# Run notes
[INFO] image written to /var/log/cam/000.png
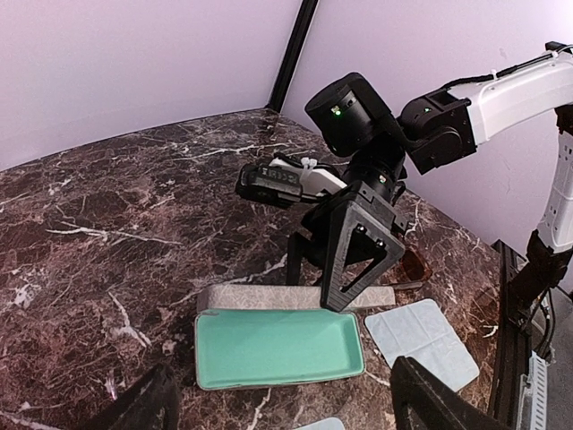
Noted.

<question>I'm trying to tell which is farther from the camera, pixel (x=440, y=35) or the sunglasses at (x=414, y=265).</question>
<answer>Pixel (x=440, y=35)</answer>
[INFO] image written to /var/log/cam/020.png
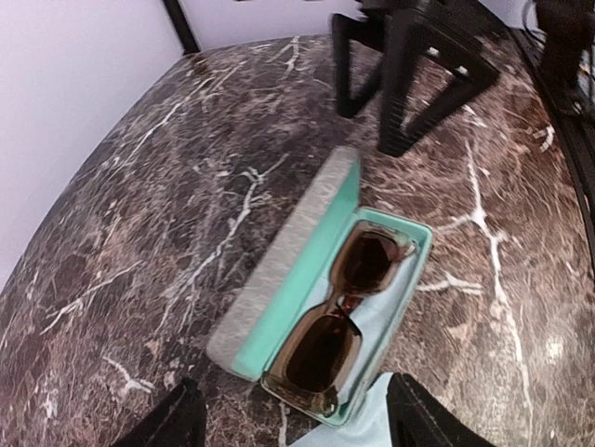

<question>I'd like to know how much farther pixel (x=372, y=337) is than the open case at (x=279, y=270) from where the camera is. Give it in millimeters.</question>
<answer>Approximately 30 millimeters</answer>
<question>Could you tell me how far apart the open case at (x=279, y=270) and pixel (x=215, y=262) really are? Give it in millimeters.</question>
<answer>Approximately 134 millimeters</answer>
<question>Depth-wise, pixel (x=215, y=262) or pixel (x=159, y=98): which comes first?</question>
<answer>Pixel (x=215, y=262)</answer>
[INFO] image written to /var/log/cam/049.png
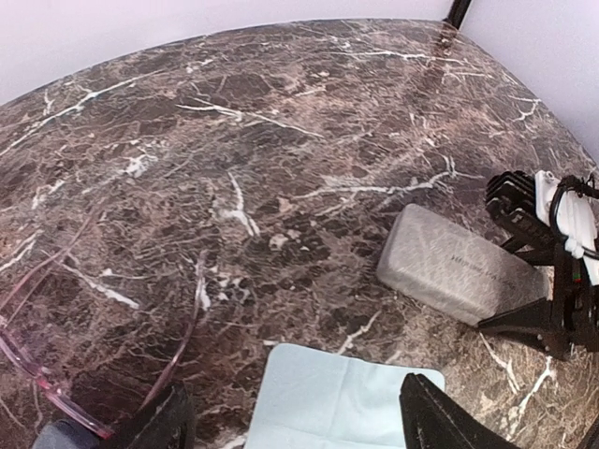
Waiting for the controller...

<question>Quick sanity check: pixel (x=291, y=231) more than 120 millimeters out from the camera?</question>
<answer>Yep</answer>
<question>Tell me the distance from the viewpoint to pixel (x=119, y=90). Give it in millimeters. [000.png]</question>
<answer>Approximately 462 millimeters</answer>
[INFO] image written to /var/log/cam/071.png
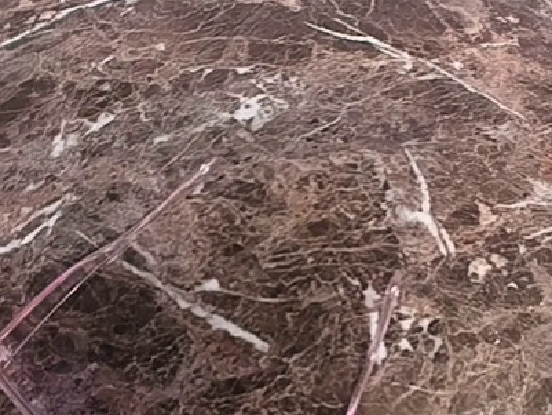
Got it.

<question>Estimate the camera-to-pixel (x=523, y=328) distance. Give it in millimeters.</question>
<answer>Approximately 226 millimeters</answer>
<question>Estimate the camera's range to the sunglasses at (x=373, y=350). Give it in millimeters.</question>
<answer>Approximately 215 millimeters</answer>
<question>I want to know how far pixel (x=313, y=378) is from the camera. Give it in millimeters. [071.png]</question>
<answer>Approximately 207 millimeters</answer>
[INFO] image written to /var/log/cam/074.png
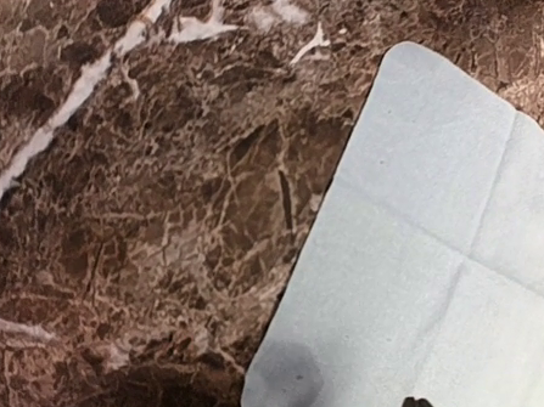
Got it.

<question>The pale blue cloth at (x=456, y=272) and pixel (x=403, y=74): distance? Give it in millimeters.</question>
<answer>Approximately 68 millimeters</answer>
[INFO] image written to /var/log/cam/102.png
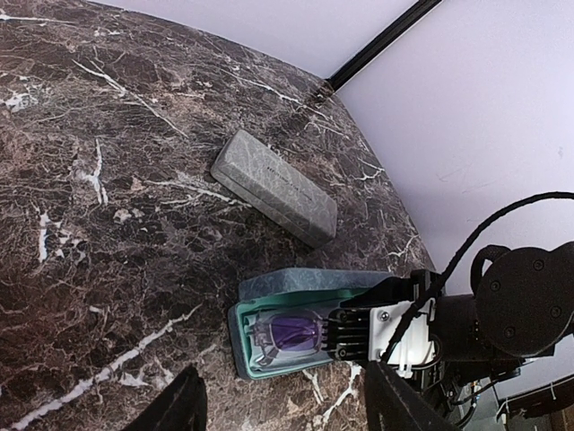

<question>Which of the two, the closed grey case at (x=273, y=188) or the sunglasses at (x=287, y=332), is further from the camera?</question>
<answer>The closed grey case</answer>
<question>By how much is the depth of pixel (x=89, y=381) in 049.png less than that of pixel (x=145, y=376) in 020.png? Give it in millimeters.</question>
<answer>45 millimeters</answer>
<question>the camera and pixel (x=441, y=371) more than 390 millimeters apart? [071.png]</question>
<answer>Nope</answer>
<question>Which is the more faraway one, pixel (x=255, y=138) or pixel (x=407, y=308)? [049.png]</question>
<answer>Pixel (x=255, y=138)</answer>
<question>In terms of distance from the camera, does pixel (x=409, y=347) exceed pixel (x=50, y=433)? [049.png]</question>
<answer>Yep</answer>
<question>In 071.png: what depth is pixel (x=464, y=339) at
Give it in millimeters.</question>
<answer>Approximately 221 millimeters</answer>
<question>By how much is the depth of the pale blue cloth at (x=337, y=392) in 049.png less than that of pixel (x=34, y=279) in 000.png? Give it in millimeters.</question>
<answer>36 millimeters</answer>
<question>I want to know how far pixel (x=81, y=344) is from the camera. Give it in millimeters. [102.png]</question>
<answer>Approximately 164 millimeters</answer>
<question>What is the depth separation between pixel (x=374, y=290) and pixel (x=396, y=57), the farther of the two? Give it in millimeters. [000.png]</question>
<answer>Approximately 408 millimeters</answer>
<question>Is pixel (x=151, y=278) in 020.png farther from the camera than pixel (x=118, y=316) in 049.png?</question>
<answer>Yep</answer>
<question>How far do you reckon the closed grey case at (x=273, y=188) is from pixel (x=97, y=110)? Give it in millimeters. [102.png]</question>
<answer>Approximately 204 millimeters</answer>
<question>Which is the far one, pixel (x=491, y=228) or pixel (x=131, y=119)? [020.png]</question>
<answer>Pixel (x=131, y=119)</answer>
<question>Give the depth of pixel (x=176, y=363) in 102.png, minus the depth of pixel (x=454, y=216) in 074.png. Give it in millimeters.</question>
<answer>74 millimeters</answer>
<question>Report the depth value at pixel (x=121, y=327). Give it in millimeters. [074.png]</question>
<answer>Approximately 109 millimeters</answer>
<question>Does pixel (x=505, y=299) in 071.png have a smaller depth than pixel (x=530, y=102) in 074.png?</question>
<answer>Nope</answer>
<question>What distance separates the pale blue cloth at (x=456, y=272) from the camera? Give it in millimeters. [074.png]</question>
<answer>Approximately 127 millimeters</answer>
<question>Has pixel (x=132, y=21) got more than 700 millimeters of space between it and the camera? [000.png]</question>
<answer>Nope</answer>
